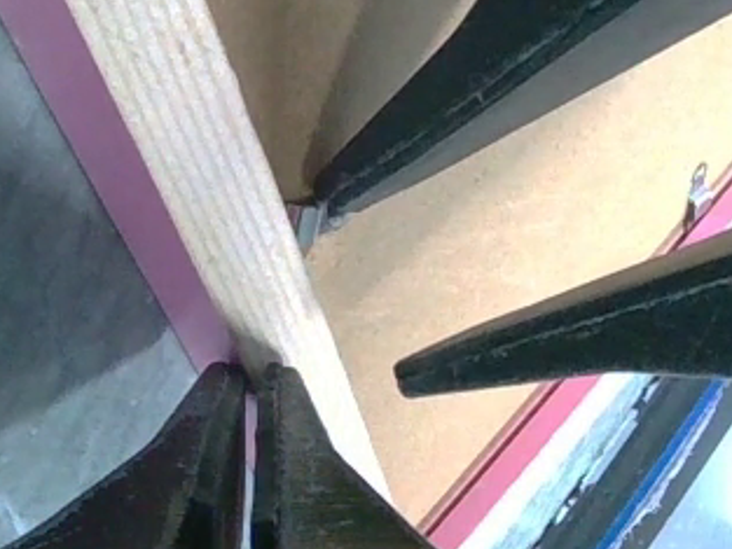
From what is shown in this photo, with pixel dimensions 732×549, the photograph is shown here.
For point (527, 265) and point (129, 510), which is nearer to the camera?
point (129, 510)

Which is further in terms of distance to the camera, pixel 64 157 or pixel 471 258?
pixel 471 258

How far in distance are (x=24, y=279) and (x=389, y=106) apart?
0.173 feet

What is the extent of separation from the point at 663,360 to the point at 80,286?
0.253 feet

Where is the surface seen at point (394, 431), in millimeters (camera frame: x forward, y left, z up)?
(209, -5, -32)

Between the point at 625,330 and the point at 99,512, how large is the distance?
5.9 centimetres

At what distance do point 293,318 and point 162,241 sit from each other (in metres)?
0.02

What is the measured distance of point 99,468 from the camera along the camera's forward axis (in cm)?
15.9

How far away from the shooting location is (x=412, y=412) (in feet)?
0.69

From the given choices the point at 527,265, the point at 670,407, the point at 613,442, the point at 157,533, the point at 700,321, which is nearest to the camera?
the point at 157,533

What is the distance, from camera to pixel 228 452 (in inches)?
4.42

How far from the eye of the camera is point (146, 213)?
0.455ft

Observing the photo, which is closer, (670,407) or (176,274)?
(176,274)

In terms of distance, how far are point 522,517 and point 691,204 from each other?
11.2 centimetres

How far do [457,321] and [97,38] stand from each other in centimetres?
12.3

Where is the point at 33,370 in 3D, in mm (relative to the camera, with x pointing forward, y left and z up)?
(139, 47, -13)

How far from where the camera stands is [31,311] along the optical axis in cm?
13.4

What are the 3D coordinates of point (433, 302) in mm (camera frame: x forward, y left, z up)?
(197, -13, -5)

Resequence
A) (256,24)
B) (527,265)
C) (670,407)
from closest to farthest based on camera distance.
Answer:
(256,24) → (527,265) → (670,407)

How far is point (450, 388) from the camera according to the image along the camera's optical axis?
0.451 feet

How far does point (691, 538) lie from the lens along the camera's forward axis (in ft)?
1.69

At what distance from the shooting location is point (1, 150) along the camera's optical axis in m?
0.12

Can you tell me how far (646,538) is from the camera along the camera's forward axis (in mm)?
432
